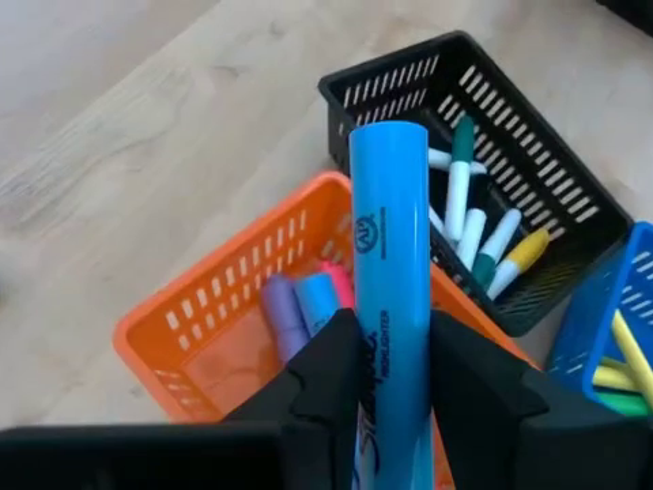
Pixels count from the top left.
* **proximity winner point column 12, row 343 vs the blue marker seen at column 391, row 204:** the blue marker seen at column 391, row 204
* **more distant of point column 623, row 36 / point column 306, row 419:** point column 623, row 36
* **closer to viewer point column 230, row 268 vs point column 381, row 105:** point column 230, row 268
* **depth to point column 260, row 207:** 9.7 inches
* **sensor-to-point column 146, row 286 distance:** 8.5 inches
* **Euclidean distance point column 146, row 286 to the blue marker seen at column 391, row 204:** 6.4 inches
